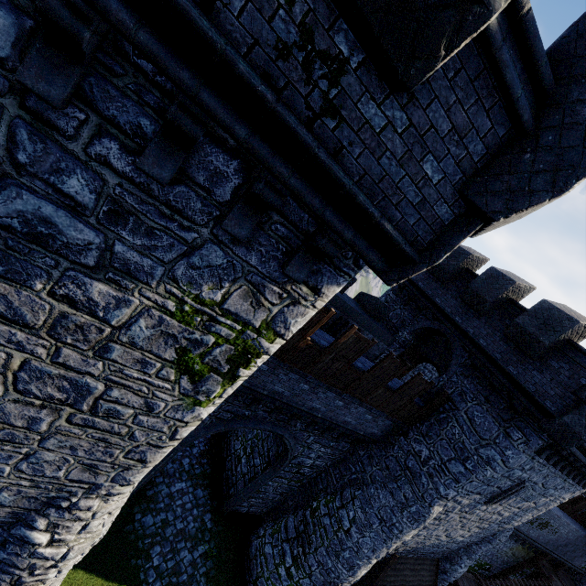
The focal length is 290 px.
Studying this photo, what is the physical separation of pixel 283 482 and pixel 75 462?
38.2 ft

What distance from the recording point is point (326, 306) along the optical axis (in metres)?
12.8

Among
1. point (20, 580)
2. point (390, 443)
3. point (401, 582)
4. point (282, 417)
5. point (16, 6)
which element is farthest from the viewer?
point (401, 582)

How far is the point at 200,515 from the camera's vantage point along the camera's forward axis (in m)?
13.9

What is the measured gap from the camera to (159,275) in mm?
3752

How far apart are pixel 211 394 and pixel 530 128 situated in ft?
18.6

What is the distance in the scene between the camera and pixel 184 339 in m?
4.39

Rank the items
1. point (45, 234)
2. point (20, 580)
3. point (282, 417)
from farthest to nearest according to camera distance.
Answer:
point (282, 417) → point (20, 580) → point (45, 234)

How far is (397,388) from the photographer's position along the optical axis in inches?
428

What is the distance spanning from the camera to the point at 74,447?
5199mm

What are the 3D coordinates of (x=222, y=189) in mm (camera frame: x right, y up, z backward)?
(-798, 1184, -3338)

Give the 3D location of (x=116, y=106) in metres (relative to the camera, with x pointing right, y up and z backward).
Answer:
(-1.65, 1.75, -2.75)

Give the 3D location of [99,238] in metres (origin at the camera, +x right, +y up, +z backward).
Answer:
(-2.22, 0.62, -3.36)

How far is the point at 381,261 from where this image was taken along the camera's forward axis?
3842 millimetres

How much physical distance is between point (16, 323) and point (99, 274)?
51.1 inches

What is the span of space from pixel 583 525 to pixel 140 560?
99.6 feet

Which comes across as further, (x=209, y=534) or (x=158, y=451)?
(x=209, y=534)

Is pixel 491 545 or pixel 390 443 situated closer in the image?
pixel 390 443

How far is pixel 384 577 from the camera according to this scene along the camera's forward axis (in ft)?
42.7

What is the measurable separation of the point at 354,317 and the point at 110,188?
38.9 ft

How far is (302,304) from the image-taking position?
14.7 feet

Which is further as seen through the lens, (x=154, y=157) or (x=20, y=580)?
(x=20, y=580)

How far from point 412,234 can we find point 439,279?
12.3 metres
